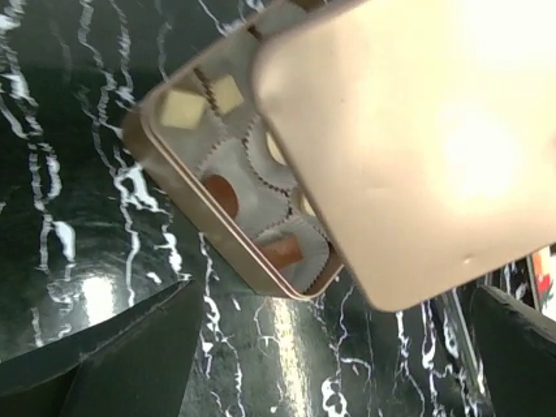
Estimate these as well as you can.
Say whether the lid near (445,110) is left of the gripper. (Y/N)
=> N.
If the end effector travels 10 in straight along where it's pointed, does it stop short of the lid near (445,110)? (Y/N)
=> N.
